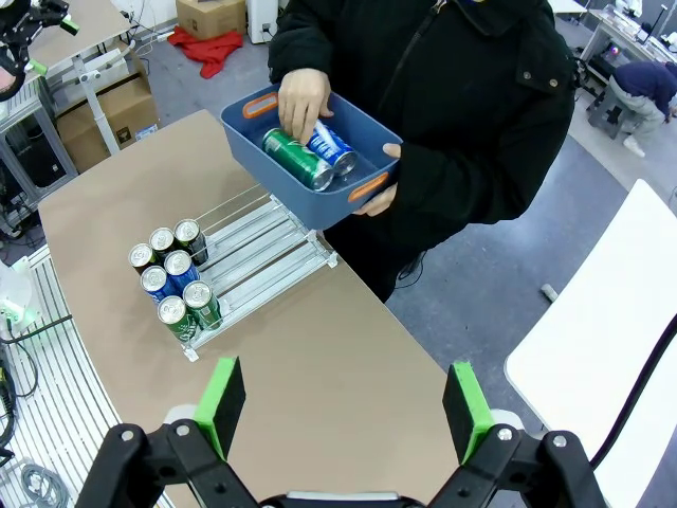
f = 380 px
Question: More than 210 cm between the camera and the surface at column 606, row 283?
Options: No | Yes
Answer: No

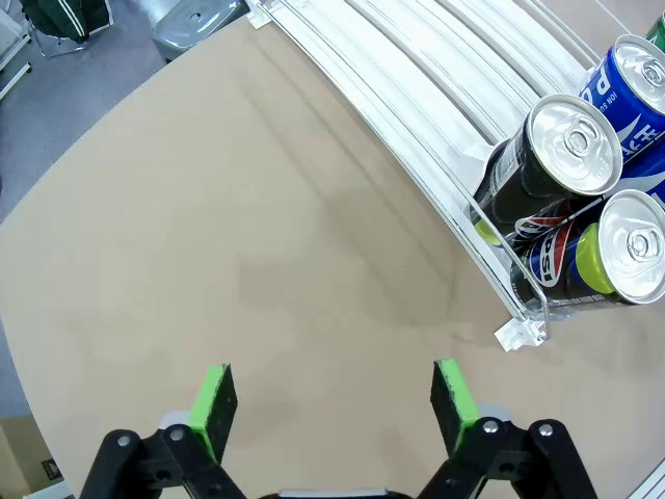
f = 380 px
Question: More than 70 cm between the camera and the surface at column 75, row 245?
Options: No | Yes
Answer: No

